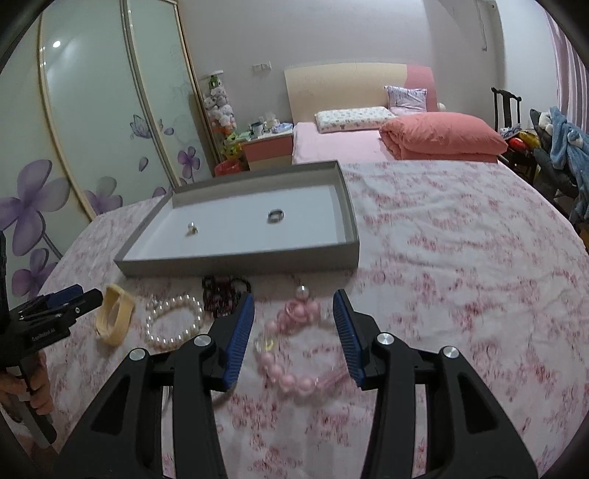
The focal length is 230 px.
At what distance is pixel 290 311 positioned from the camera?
193mm

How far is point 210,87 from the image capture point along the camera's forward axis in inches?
65.14

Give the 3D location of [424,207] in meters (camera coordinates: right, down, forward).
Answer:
(0.181, -0.044, 0.277)

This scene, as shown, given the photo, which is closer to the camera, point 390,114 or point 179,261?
point 179,261

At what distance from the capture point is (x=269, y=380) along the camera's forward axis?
150 millimetres

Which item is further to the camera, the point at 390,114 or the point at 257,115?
the point at 257,115

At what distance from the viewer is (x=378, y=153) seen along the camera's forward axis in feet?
3.974

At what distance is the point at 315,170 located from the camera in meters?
0.370

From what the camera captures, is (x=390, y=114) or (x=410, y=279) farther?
(x=390, y=114)

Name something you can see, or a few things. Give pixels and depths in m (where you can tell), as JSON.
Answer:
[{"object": "cream watch", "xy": [112, 314], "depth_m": 0.216}, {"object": "grey tray", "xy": [235, 263], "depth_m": 0.225}, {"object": "pink bead bracelet", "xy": [290, 342]}, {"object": "pearl bracelet", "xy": [172, 320]}, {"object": "small earring", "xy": [193, 228], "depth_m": 0.323}, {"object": "silver ring", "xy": [275, 215]}]

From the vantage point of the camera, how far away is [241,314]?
0.325ft

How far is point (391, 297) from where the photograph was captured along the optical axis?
187mm

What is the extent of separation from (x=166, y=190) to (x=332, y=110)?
1.603 meters

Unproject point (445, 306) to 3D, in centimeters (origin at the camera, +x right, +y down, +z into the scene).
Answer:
(13.5, 6.0, 16.5)

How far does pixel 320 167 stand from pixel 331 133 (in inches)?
56.33

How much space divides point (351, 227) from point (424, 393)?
17.7 centimetres

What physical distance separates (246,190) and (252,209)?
0.062m

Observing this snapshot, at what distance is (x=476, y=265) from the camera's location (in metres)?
0.186
